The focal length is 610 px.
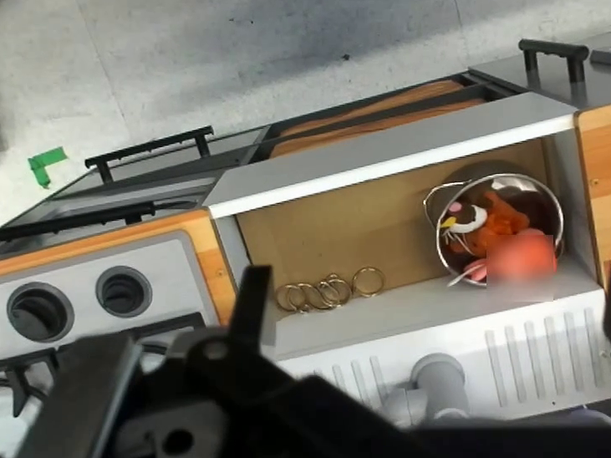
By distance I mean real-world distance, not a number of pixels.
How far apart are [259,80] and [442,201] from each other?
23.33 inches

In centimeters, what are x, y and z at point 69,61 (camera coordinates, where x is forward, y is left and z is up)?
(111.5, 41.8, 29.9)

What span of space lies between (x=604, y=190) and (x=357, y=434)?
1.647 feet

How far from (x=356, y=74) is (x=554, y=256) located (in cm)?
61.0

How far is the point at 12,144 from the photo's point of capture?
3.851 ft

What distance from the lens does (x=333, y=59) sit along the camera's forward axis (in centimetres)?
108.6

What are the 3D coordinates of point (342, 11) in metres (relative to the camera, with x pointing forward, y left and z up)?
(1.059, -0.065, 0.379)

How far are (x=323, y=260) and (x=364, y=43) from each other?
56.8 centimetres

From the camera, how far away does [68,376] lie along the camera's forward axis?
0.10 m

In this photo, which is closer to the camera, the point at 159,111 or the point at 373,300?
the point at 373,300

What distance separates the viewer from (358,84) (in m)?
1.10

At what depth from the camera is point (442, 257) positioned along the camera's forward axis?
606mm

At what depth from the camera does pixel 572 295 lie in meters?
0.55

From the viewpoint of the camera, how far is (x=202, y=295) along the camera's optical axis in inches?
21.88

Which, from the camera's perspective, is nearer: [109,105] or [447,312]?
[447,312]

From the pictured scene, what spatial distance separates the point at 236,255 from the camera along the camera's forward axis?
1.962ft

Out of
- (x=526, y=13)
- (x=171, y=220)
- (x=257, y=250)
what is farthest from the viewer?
(x=526, y=13)
